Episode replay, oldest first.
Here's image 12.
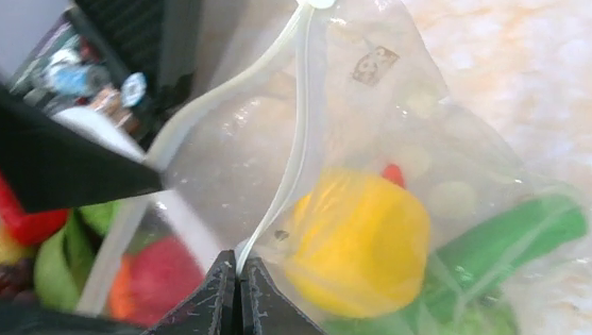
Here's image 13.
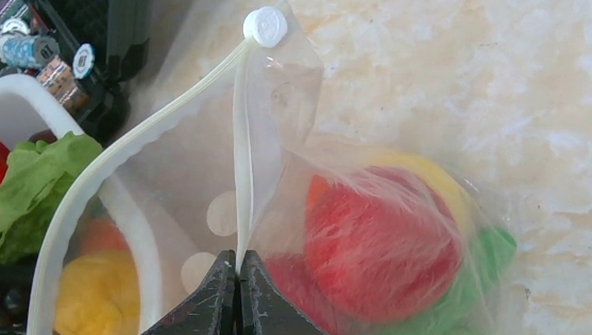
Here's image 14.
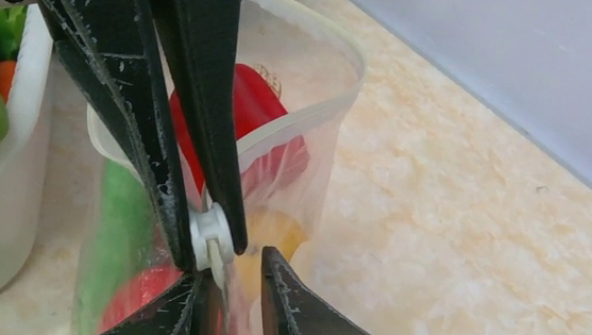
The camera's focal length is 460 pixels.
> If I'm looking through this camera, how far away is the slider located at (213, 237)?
11.3 cm.
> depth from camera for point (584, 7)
50.7 cm.
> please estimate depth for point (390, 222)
44.4 cm.
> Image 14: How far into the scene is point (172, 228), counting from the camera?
10.9 cm.
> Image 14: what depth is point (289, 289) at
10.8 cm.
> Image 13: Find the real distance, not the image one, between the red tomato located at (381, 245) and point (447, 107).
19.4 cm.
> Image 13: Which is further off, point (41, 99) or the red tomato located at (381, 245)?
Point (41, 99).
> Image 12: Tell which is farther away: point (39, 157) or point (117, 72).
Point (117, 72).
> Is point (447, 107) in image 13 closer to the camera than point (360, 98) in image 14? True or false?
True.
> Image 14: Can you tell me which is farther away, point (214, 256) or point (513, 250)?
Point (513, 250).
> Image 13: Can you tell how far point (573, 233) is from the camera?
31.3 cm.
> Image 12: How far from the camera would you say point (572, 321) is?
32.8 cm.
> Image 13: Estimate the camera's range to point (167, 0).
57.0 cm.
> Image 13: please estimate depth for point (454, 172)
35.7 cm.
